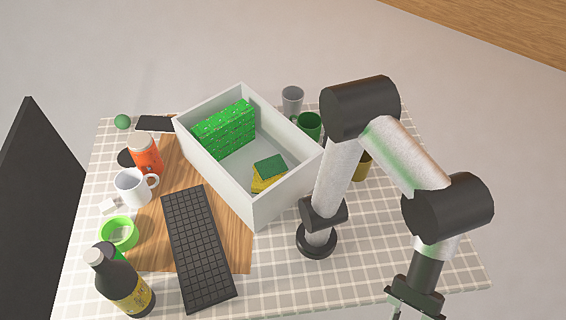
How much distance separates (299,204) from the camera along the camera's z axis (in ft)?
2.842

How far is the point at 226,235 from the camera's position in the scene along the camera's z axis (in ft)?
3.274

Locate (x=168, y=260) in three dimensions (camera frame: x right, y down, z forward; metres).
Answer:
(-0.308, 0.270, 0.950)

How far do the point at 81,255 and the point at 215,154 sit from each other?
0.459 meters

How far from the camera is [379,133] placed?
20.04 inches

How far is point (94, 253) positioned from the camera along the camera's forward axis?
2.121ft

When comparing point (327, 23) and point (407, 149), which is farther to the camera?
point (327, 23)

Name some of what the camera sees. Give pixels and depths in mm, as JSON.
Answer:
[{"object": "cup", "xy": [292, 105], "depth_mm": 1208}, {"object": "mug", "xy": [137, 193], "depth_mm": 995}, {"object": "bottle", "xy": [121, 284], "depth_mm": 714}, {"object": "keyboard", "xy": [197, 250], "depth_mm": 952}]

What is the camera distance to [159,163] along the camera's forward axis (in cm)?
108.5

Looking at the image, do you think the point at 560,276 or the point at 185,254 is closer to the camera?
the point at 185,254

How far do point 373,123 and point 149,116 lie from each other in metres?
0.972

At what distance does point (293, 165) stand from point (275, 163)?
0.097 m

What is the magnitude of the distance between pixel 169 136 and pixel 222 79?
47.43 inches

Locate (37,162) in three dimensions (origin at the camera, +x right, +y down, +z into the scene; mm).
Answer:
(-808, 8, 1162)

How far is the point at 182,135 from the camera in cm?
103.5

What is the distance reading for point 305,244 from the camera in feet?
3.122

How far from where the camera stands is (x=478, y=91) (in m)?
2.324

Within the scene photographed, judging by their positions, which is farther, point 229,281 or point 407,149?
point 229,281
